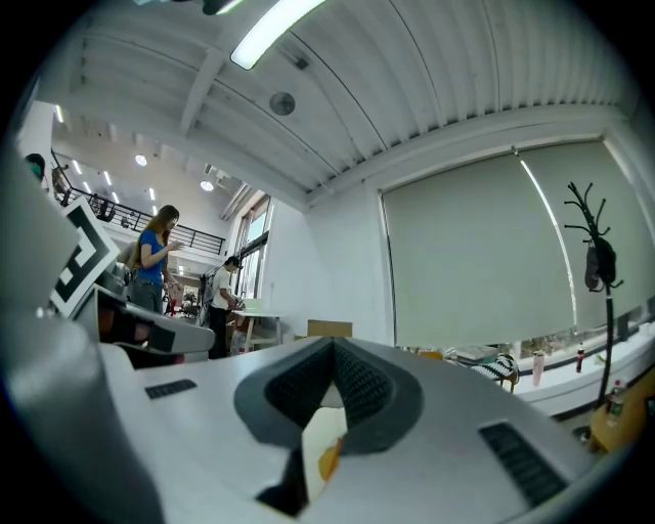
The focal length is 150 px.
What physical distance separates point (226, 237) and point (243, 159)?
6.146 meters

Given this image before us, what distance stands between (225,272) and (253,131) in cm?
179.4

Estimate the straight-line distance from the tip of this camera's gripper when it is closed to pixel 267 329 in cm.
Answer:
270.7

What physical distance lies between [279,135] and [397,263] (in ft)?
6.150

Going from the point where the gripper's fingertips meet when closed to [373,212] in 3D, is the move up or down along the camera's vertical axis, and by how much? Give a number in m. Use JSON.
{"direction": "up", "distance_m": 0.613}

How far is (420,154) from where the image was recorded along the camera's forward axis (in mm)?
1343

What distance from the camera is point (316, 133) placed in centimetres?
137.2

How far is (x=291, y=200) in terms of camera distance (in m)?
2.125

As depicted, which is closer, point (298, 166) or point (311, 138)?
point (311, 138)

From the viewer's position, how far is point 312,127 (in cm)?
129.8

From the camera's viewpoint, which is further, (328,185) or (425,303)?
(328,185)

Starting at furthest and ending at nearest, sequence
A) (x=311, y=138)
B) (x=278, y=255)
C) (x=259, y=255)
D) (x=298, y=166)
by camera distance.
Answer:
(x=259, y=255), (x=278, y=255), (x=298, y=166), (x=311, y=138)

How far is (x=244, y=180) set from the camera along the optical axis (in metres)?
1.655

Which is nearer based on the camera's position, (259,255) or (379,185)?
(379,185)

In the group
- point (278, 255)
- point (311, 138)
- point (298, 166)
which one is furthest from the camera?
point (278, 255)

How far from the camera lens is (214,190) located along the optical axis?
5.836m

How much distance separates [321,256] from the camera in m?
1.966

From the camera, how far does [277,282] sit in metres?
2.507

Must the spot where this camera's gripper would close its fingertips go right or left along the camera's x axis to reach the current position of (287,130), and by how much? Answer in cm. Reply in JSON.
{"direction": "left", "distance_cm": 46.1}

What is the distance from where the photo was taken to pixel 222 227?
20.451ft

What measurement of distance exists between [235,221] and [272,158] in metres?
5.478

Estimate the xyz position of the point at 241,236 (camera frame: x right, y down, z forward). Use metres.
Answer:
(-3.613, -1.072, 5.628)

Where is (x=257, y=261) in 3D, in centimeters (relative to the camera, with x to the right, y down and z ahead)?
(-198.4, -5.9, 391.3)

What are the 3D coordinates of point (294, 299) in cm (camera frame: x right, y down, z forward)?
(-52.9, 50.8, 213.8)

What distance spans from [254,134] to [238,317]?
103.85 inches

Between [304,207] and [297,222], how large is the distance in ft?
1.046

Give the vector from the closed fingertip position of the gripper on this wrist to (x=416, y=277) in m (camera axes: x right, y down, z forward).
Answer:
(0.814, 0.082, 1.262)
